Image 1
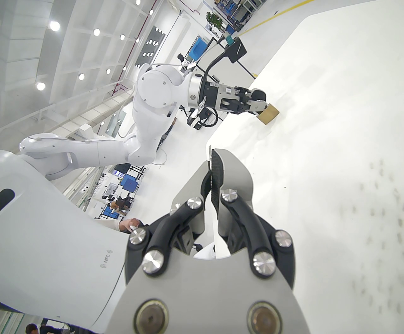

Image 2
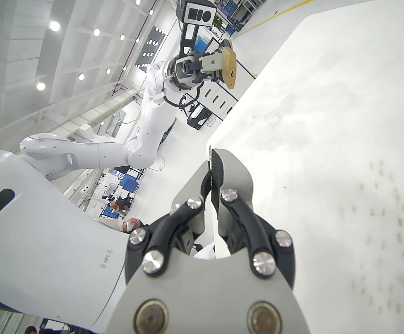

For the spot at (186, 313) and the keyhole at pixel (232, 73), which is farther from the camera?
The keyhole at pixel (232, 73)
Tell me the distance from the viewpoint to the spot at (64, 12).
2.502 m
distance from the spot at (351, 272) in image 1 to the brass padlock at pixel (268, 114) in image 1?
0.320 m
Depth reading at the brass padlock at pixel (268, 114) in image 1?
0.367 m
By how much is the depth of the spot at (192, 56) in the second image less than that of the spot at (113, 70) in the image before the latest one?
4.768 m
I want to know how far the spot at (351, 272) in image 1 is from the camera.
0.133 m
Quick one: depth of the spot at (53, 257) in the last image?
0.251 m
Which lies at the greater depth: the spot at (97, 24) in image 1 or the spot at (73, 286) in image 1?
The spot at (97, 24) in image 1
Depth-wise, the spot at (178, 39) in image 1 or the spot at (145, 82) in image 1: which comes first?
The spot at (145, 82) in image 1
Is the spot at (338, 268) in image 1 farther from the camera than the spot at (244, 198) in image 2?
Yes
